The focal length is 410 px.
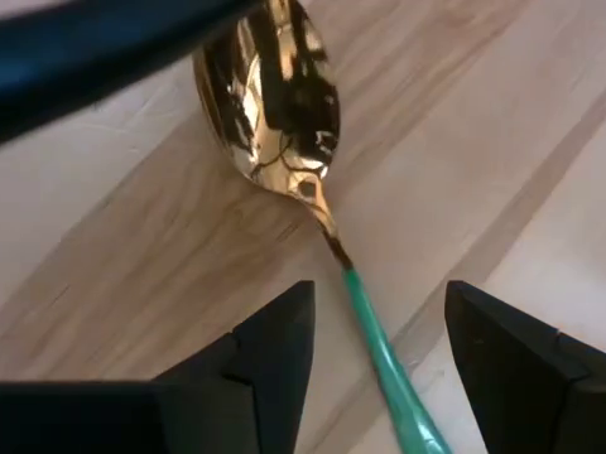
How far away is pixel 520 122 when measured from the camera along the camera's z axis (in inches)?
5.59

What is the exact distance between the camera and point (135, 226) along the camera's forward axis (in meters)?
0.112

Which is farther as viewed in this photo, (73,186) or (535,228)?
(535,228)

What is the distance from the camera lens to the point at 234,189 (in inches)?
4.65

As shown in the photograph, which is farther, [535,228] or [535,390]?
[535,228]

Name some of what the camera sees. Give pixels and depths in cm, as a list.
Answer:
- green handle (380,360): 13.7 cm
- gold bowl (275,107): 10.5 cm

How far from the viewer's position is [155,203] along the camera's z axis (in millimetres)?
113

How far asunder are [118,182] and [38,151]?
0.018m

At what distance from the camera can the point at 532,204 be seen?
0.486 ft

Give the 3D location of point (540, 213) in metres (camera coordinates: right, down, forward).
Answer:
(0.093, -0.005, 0.150)

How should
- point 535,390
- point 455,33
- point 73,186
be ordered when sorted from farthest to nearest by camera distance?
point 455,33, point 73,186, point 535,390

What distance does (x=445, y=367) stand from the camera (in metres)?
0.146

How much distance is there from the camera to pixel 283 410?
7.6cm

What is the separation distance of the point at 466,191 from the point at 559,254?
5.4 cm

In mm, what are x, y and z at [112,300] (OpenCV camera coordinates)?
(-50, 20, 113)

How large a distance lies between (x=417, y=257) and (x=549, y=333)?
68 mm

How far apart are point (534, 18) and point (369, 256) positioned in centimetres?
10.5

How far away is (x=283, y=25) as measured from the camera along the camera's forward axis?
99 mm
